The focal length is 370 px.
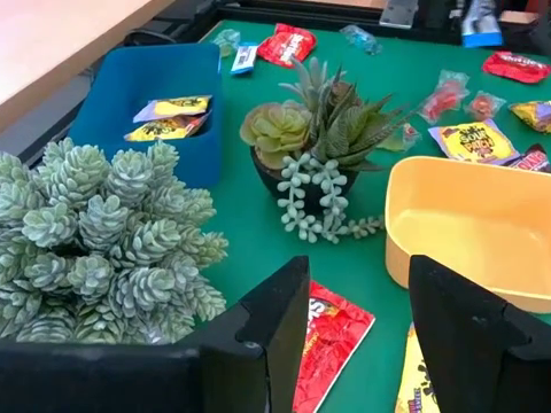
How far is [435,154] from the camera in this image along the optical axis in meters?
0.388

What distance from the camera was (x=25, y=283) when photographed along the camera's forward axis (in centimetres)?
17.5

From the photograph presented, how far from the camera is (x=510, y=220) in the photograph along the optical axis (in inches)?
12.01

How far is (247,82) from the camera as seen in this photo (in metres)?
0.507

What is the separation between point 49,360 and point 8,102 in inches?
21.66

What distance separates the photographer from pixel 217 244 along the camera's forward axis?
8.95 inches

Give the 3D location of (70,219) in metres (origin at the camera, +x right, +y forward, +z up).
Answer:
(-0.094, 0.180, -0.006)

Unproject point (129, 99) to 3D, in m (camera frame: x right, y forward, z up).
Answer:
(-0.173, 0.460, 0.127)

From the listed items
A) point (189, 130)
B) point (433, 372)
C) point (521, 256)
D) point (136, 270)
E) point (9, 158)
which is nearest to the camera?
point (433, 372)

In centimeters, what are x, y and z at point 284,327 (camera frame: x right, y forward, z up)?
(0.2, 7.2, -2.3)

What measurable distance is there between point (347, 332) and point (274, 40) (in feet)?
1.492

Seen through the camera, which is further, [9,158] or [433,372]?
[9,158]

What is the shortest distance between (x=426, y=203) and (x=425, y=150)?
9.6 centimetres

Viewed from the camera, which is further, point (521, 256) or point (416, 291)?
point (521, 256)

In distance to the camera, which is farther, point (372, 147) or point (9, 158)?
point (372, 147)

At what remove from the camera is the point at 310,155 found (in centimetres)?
29.2

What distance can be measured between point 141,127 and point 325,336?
0.968 ft

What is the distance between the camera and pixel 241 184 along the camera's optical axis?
375 millimetres

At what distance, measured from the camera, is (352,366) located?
24.8 cm

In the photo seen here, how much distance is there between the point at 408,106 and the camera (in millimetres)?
450

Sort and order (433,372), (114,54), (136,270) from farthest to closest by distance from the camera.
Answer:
(114,54) → (136,270) → (433,372)

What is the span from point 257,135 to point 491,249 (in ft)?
0.716
